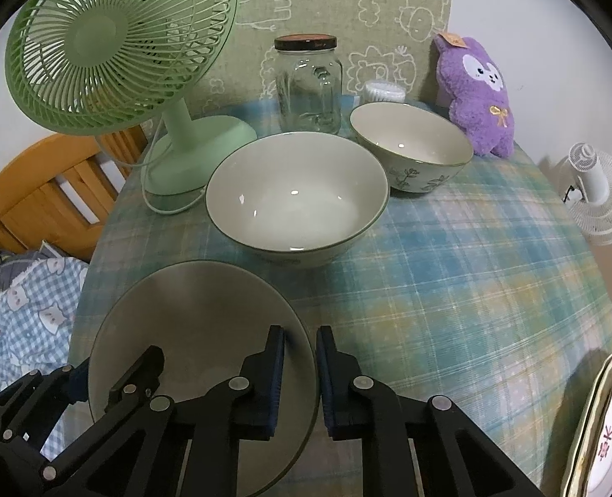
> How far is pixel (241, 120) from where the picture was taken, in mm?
359 millimeters
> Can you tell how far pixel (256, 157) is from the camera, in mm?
198 millimeters
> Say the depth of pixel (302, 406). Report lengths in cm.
9.1 centimeters
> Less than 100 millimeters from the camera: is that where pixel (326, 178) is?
no
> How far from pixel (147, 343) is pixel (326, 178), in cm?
18.1 centimeters
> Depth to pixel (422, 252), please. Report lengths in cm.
21.2 centimeters
